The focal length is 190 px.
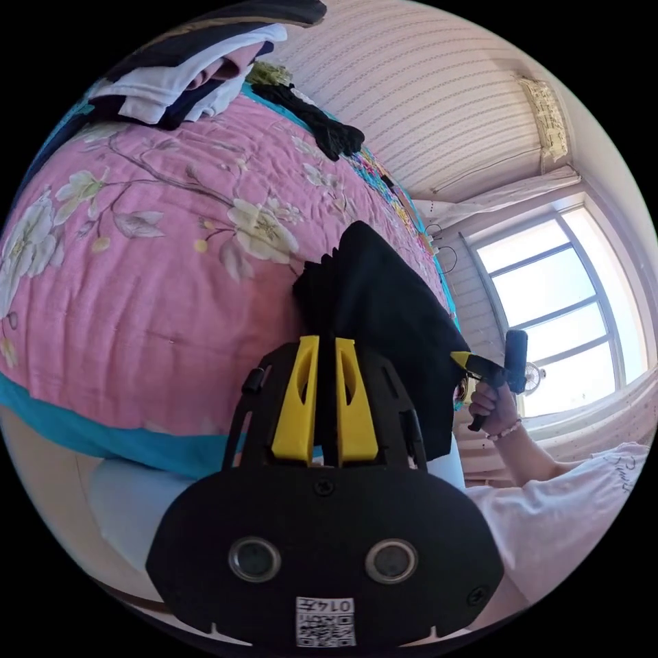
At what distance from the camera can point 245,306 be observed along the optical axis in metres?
0.191

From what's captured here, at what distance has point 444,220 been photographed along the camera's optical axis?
1832 mm

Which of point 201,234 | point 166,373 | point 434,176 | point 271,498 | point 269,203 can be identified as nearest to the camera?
point 271,498

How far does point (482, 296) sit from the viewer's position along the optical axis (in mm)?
1653

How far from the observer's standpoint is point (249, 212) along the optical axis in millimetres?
209

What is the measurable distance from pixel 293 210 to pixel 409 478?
360 mm

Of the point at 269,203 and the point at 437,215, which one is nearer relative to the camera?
the point at 269,203

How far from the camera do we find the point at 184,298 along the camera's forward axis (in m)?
0.145

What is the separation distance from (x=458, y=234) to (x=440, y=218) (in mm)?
309

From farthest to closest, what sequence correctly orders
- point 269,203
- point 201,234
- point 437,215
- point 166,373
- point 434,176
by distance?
1. point 437,215
2. point 434,176
3. point 269,203
4. point 201,234
5. point 166,373

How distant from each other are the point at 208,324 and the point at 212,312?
1.3cm

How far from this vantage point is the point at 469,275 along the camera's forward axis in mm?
1769

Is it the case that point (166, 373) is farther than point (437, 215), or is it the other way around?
point (437, 215)

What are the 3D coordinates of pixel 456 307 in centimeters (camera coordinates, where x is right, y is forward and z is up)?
(136.6, 182.4, 31.2)

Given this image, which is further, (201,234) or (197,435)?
(201,234)

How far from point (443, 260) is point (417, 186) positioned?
93.3 cm

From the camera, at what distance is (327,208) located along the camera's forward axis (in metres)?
0.396

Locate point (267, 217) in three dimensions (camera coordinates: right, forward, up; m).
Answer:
(-0.089, 0.232, 0.166)

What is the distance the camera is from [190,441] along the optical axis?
0.129m

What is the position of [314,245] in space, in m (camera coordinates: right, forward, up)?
(-0.028, 0.297, 0.149)

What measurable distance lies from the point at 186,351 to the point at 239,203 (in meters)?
0.195

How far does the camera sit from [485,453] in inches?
46.52

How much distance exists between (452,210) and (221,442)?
2688 mm
